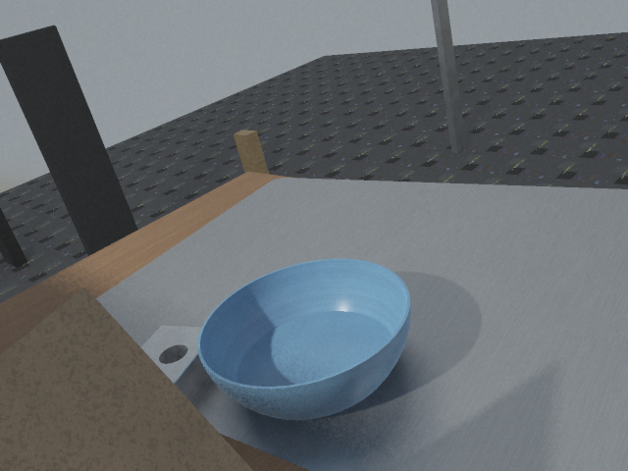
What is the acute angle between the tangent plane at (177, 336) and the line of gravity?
90°
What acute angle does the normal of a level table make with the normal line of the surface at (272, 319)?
57°
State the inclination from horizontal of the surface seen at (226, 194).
0°
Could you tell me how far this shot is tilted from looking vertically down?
65°
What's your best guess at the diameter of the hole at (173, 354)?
1.9 cm
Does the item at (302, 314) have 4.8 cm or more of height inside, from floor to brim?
no
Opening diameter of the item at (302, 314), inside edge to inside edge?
12.4 cm
